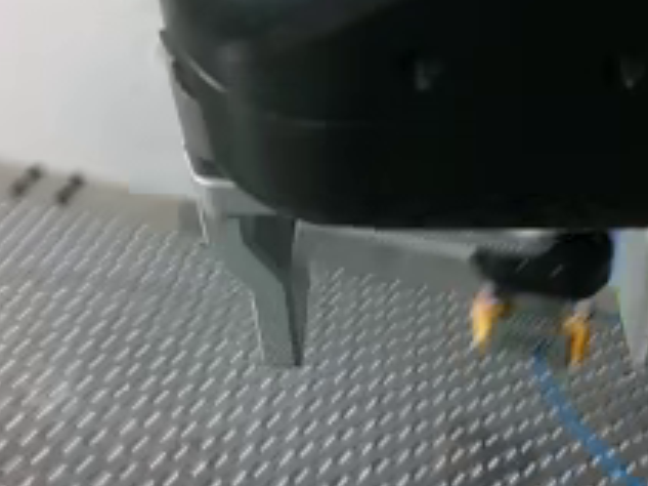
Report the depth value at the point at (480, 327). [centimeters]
52.3 cm.
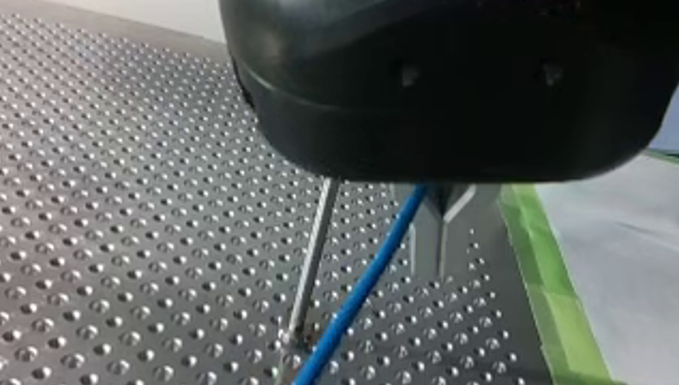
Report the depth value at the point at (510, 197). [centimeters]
56.9 cm.
